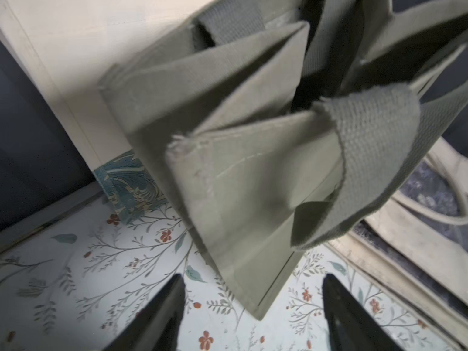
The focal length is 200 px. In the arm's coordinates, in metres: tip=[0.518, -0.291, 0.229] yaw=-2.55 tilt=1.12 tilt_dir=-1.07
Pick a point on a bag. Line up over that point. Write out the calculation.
Bag: pixel (445, 243)
Spot straight below the gripper: (220, 314)
Gap right in the picture ≈ 0.343 m
Gap up in the picture ≈ 0.088 m
Picture right, in the arm's axes = (cos(yaw), sin(yaw)) = (cos(-2.55), sin(-2.55)) = (-0.830, -0.558)
Picture up, in the arm's axes = (-sin(yaw), cos(yaw)) = (0.558, -0.830)
Move = gap right × picture right + gap up × picture up = 0.343 × (-0.830, -0.558) + 0.088 × (0.558, -0.830) = (-0.236, -0.264) m
New position = tip + move = (0.518, -0.291) + (-0.236, -0.264) = (0.282, -0.555) m
Distance to move = √((-0.236)² + (-0.264)²) = 0.354 m
Already lined up (within 0.02 m)? 0.354 ≥ 0.02, so no
